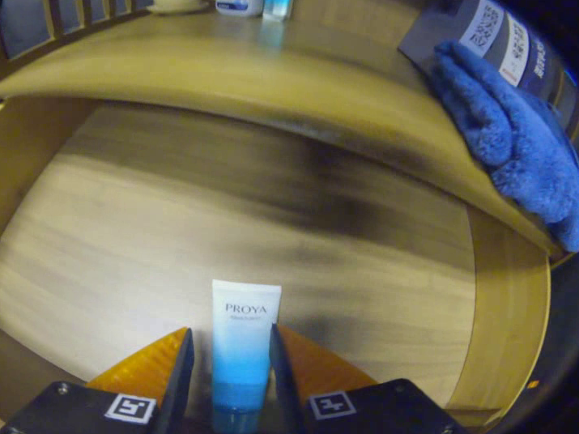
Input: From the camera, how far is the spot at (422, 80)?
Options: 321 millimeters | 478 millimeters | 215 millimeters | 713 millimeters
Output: 215 millimeters
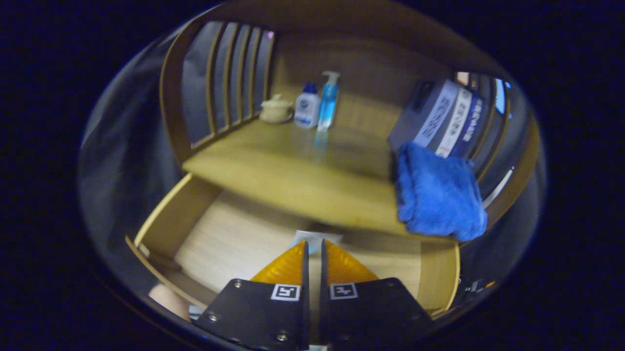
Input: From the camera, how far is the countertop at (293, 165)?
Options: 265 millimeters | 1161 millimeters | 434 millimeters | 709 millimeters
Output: 265 millimeters
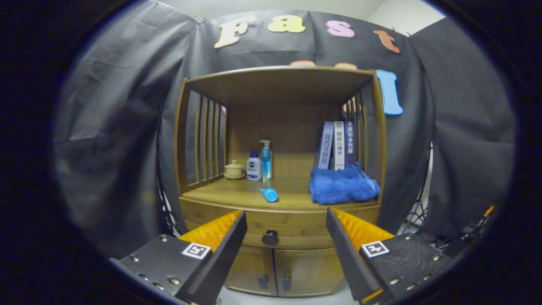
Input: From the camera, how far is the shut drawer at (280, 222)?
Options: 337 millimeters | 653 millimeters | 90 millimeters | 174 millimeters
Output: 337 millimeters
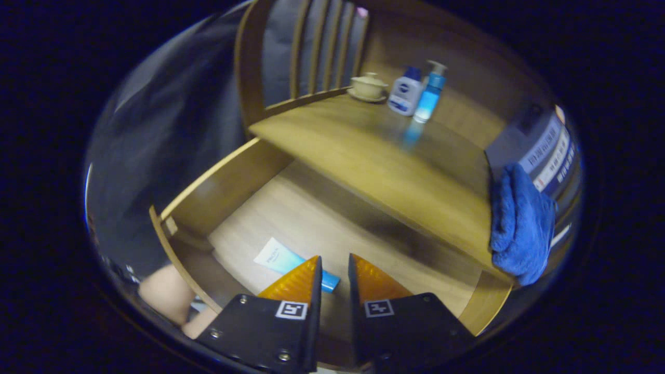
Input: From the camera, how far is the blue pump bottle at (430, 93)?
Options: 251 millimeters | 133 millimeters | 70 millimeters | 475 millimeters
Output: 251 millimeters
